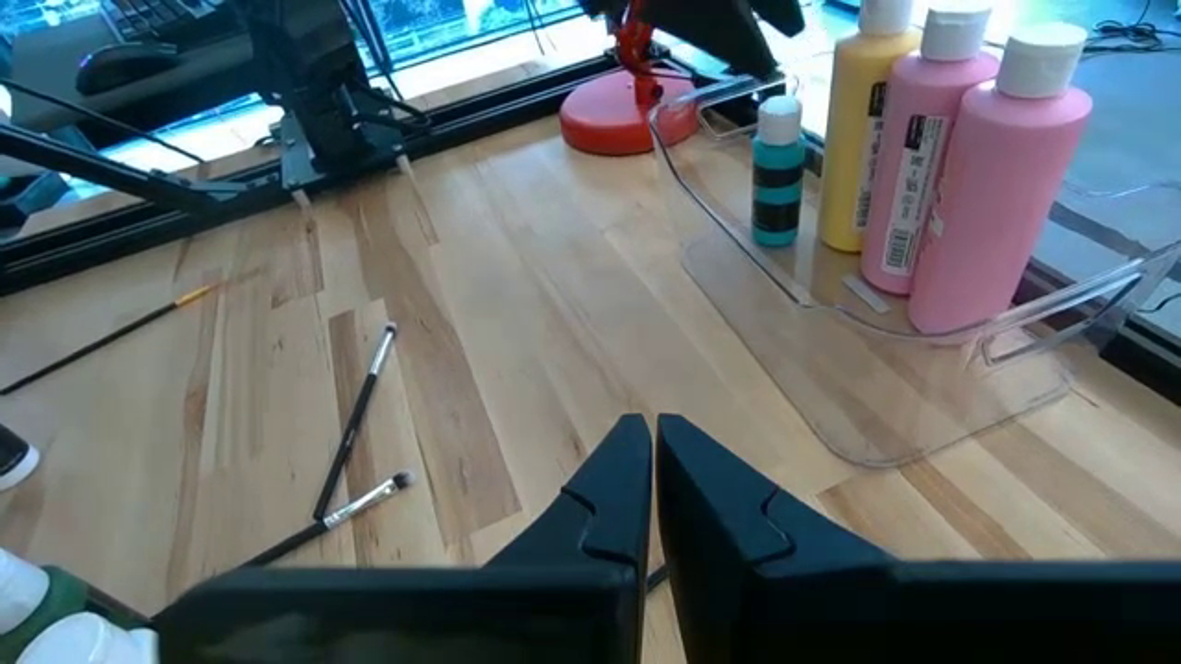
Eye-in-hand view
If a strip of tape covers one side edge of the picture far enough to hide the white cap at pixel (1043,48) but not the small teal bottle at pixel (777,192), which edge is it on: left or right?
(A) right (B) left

(A) right

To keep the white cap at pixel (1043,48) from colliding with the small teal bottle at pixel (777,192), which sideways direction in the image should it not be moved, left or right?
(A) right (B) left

(B) left

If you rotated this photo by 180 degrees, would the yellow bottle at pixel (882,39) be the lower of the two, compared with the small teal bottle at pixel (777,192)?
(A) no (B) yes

(B) yes

